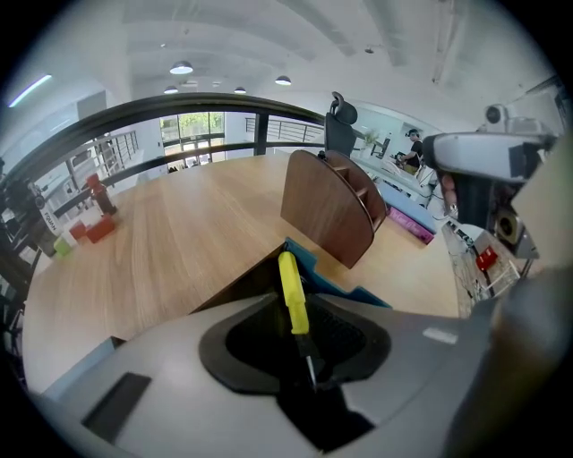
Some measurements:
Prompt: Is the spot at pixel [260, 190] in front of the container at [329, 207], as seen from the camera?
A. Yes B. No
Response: B

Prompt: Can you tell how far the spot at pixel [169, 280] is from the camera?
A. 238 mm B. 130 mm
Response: B

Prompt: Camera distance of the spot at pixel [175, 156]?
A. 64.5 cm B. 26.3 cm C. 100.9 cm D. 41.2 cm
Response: D

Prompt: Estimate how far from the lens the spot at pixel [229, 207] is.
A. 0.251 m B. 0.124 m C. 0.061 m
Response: A

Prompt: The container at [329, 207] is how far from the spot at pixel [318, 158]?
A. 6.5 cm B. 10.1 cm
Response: A

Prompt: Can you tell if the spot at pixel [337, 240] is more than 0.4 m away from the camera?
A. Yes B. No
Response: B

